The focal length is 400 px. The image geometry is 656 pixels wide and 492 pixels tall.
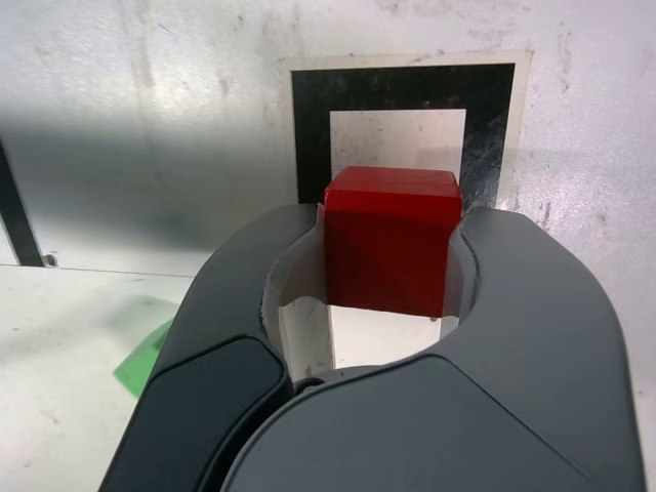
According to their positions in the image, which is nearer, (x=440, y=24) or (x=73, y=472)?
(x=440, y=24)

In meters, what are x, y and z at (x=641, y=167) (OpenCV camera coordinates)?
(0.140, -0.035, 0.175)

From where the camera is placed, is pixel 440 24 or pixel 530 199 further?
pixel 530 199

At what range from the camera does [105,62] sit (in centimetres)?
19.7

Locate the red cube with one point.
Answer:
(392, 240)

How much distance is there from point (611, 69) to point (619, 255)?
86 mm

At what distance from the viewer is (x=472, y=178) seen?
0.19 m

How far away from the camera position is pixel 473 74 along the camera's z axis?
172 mm

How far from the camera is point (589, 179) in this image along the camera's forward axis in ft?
0.59

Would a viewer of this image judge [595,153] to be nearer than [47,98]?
Yes

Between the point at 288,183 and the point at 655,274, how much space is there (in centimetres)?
18.6

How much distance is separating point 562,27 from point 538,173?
0.197ft

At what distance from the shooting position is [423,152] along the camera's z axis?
0.19 meters

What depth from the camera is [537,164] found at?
0.18 m

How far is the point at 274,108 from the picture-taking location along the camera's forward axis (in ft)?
0.63

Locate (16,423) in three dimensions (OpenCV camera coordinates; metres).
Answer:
(-0.253, 0.146, 0.326)

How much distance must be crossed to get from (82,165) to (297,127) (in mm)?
126

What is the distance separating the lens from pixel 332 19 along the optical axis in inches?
6.80
